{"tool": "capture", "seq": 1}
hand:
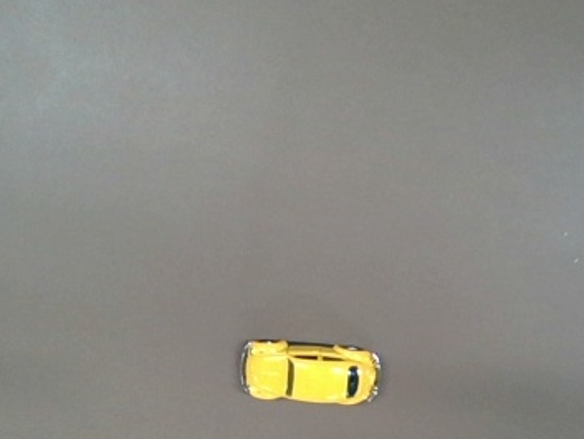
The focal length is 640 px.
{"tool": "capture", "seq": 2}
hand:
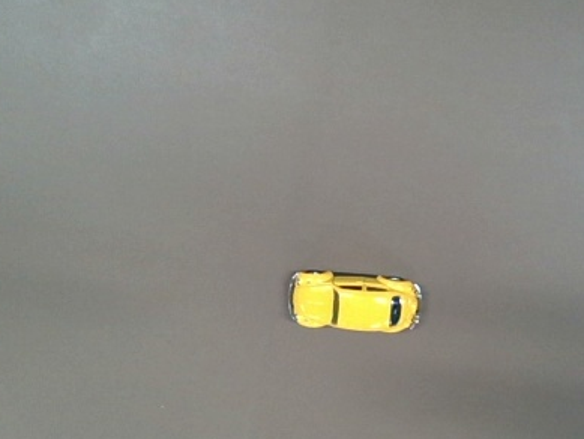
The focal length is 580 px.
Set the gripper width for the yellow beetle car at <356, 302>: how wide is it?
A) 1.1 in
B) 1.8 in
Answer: B) 1.8 in
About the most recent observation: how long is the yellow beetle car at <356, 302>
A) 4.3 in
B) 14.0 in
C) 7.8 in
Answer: A) 4.3 in
